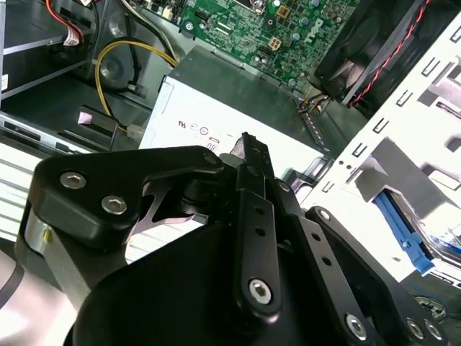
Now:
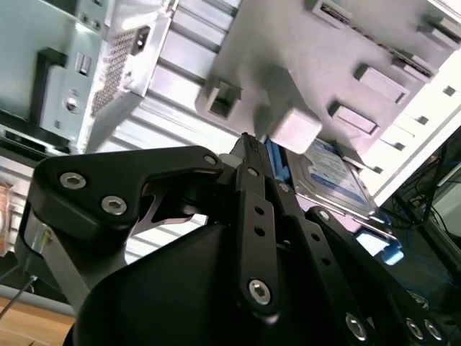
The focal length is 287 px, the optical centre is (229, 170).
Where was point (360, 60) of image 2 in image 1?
[454, 135]
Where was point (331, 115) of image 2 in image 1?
[427, 176]
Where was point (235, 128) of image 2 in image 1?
hidden
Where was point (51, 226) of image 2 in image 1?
on the gripper
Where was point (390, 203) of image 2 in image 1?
hidden
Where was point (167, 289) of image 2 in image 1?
on the gripper
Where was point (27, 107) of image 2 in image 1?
hidden
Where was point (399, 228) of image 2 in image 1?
hidden
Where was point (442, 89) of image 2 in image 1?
out of view
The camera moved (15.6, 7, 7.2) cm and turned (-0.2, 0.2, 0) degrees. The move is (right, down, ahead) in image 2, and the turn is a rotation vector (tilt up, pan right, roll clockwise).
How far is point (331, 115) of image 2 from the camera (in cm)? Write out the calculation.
In image 1: (427, 176)
Lens distortion: small
Corrected for the turn = (427, 176) rotated by (0.2, -0.2, 0) degrees = (426, 175)
Parallax in x = 426 - 331 = 95 px
Pixels from centre = 426 - 229 = 197 px
Depth = (focal length * move right - pixels from centre * move ahead) / parallax = (287 * 15.6 - 197 * 7.2) / 95 = (4477.2 - 1418.4) / 95 = 3058.8 / 95 = 32.2 cm
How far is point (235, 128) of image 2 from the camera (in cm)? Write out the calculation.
In image 1: hidden, so can't triangulate
Estimated depth ~ 35.1 cm
